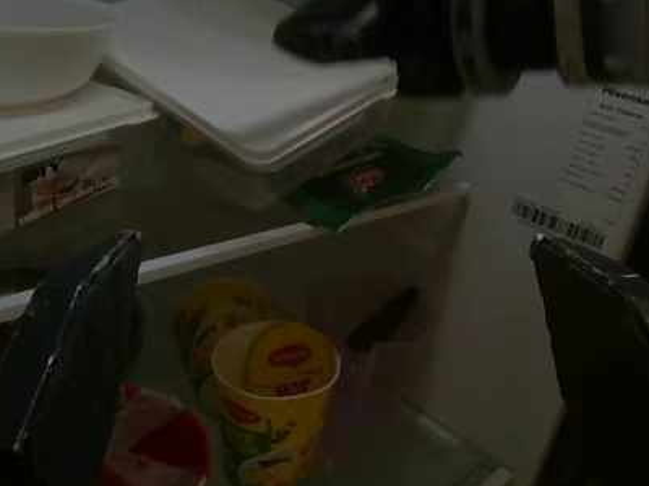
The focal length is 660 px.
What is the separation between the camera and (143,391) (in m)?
0.437

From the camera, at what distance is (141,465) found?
0.429 m

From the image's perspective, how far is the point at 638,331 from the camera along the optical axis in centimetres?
8.0

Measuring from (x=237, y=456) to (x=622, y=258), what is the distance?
29.0cm

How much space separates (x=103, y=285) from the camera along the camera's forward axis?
3.45 inches

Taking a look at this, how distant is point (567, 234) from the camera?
0.475 meters

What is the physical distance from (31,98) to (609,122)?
0.359 m

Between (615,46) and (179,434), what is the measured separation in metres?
0.342

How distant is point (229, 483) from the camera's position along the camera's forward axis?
0.461m

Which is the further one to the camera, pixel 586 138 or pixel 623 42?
pixel 586 138

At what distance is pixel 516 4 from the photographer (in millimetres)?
237

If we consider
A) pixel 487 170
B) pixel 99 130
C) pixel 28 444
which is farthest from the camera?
pixel 487 170

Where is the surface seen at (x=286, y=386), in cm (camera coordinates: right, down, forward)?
(-2.8, 10.3, 48.6)

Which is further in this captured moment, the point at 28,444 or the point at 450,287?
the point at 450,287

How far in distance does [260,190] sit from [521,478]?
327 mm

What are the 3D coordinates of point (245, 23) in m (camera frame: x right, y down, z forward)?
(-0.057, -0.157, 0.459)

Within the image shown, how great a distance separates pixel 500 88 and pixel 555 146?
0.215 meters

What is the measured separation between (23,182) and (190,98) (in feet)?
0.340

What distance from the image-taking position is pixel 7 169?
31.6cm

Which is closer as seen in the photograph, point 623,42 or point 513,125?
point 623,42

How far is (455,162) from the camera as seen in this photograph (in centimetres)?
51.6

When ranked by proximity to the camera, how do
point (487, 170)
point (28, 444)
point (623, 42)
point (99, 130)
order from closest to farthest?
point (28, 444) → point (623, 42) → point (99, 130) → point (487, 170)

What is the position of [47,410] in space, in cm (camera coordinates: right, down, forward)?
(-2.9, 1.7, 6.9)
